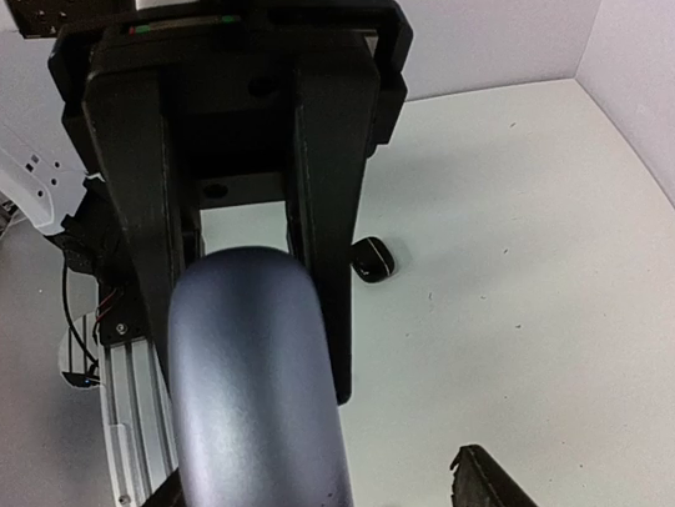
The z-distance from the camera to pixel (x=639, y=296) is 458 millimeters.
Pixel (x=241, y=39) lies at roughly 92 millimeters from the camera.
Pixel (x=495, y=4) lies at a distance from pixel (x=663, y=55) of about 270 millimeters.
